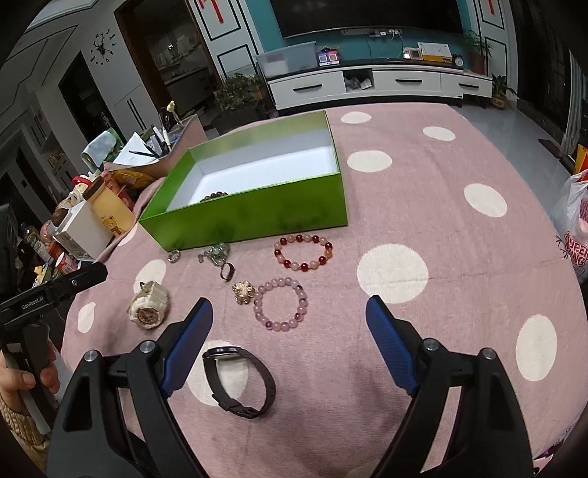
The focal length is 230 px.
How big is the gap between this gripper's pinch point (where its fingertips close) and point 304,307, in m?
0.085

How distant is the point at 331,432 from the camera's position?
12.7 centimetres

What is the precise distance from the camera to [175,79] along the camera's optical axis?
7.544 ft

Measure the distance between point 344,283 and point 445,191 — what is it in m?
0.194

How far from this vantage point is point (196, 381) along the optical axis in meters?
0.181

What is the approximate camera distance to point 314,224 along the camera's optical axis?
259mm

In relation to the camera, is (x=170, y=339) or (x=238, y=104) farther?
(x=238, y=104)

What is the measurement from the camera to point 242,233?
10.86 inches

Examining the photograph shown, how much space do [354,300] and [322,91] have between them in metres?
1.822

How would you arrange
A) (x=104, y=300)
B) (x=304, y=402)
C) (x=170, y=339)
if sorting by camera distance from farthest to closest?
1. (x=104, y=300)
2. (x=304, y=402)
3. (x=170, y=339)

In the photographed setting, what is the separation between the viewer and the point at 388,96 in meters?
1.469

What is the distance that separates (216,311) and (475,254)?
0.293 metres

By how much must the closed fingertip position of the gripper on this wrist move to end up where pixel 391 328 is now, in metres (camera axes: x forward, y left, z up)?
(-0.045, -0.042, -0.001)

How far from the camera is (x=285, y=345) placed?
0.189 meters

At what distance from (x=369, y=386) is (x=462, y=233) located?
192mm

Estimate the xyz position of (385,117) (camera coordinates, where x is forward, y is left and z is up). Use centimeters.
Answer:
(42.7, -21.5, 27.5)

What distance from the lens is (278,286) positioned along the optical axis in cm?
23.1

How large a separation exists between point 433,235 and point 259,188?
196mm

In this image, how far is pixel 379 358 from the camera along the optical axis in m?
0.158

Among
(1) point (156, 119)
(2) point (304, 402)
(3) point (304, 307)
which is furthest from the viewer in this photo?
(1) point (156, 119)

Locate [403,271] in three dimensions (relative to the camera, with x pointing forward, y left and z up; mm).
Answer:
(202, -111, -32)

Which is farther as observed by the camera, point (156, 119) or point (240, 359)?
point (156, 119)

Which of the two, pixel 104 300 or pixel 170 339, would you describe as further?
pixel 104 300

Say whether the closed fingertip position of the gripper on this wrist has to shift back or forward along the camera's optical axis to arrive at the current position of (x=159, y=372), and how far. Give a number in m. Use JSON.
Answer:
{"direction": "back", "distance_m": 0.068}

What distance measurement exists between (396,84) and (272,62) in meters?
1.003

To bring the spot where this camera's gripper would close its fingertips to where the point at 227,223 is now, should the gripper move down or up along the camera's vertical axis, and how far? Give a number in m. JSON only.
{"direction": "up", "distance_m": 0.056}

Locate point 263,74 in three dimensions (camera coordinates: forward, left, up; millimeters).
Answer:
(1477, 220, 1338)
